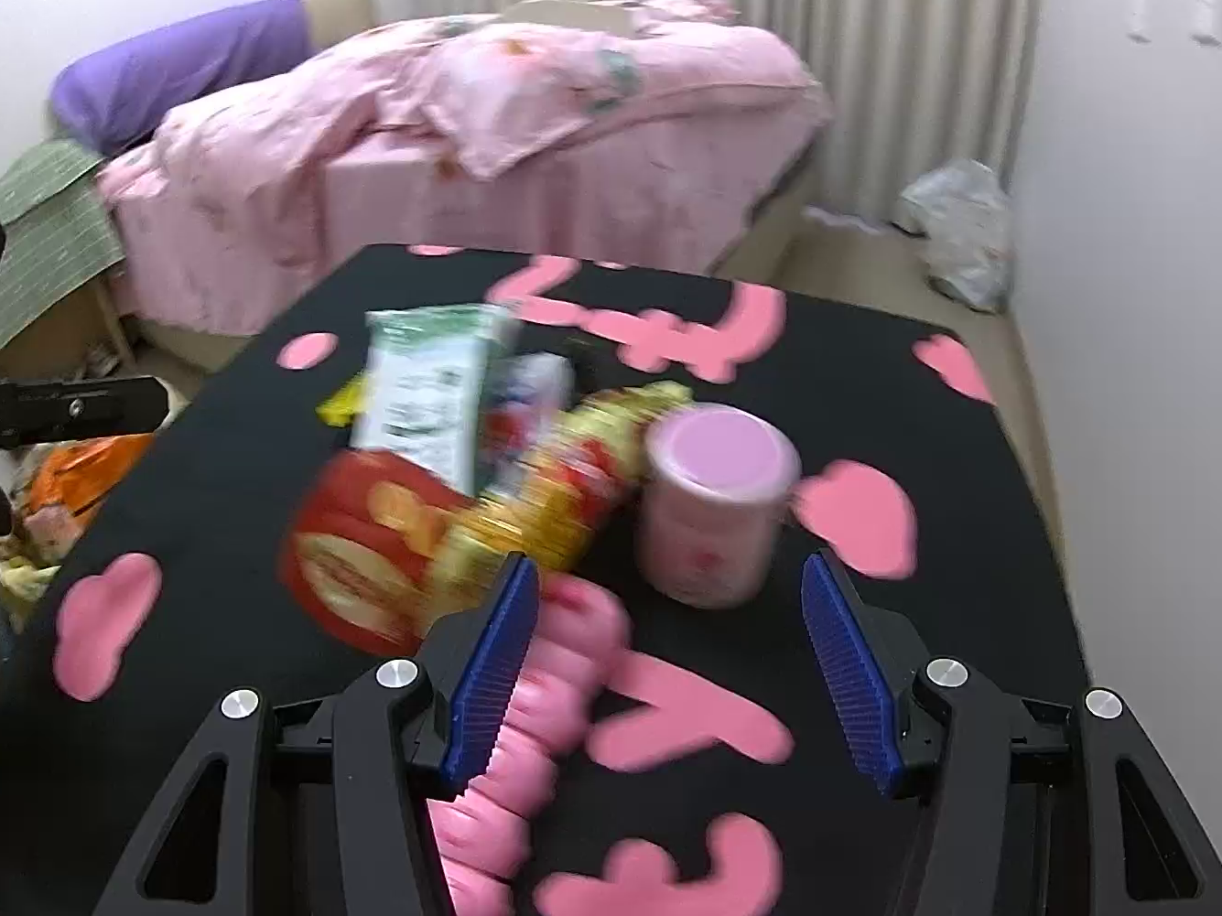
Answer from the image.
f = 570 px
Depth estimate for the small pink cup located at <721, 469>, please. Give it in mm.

192 mm

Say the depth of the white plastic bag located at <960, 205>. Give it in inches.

57.1 in

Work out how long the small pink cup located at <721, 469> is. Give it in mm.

79 mm

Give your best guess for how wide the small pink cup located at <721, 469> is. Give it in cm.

5.2 cm

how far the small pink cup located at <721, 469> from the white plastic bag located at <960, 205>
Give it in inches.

65.4 in

